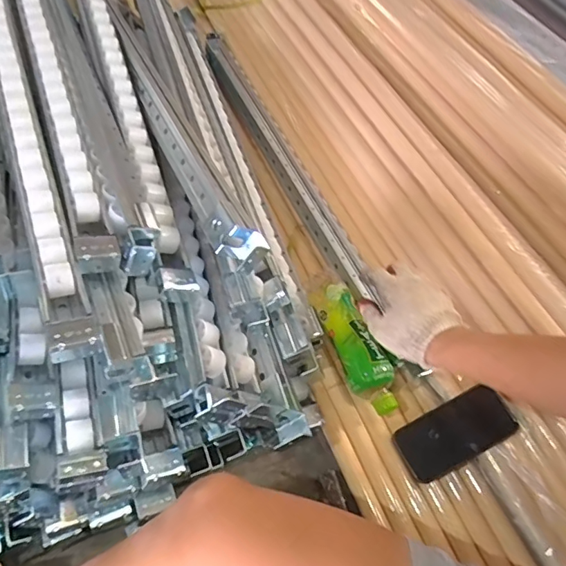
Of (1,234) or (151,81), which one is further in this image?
(151,81)

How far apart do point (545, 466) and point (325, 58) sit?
2.723 ft

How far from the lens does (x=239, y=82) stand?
1011 mm

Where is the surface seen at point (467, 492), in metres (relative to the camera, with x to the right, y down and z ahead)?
(0.232, 0.264, 0.625)

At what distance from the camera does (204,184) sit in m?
0.626

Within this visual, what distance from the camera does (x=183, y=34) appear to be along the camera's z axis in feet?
3.365

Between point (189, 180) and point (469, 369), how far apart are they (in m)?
0.404

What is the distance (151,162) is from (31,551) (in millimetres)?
517

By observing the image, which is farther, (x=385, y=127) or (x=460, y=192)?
(x=385, y=127)

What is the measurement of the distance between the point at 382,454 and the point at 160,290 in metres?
0.356

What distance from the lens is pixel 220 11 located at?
3.996 feet

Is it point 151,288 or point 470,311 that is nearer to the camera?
point 151,288

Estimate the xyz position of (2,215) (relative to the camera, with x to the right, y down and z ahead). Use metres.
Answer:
(-0.326, -0.078, 0.577)

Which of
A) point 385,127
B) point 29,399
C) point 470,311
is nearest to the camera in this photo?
point 29,399

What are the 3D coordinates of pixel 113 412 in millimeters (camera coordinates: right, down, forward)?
(-180, 138, 529)

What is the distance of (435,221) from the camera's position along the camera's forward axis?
77.4 centimetres

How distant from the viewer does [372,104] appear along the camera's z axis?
3.003ft

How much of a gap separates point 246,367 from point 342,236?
0.954ft

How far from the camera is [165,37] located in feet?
2.964

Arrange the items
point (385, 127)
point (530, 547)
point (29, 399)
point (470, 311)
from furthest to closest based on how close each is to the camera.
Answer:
point (385, 127)
point (470, 311)
point (530, 547)
point (29, 399)

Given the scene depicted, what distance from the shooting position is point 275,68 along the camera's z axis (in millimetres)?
1070

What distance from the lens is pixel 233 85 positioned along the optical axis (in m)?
1.010

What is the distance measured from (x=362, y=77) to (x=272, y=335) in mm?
567
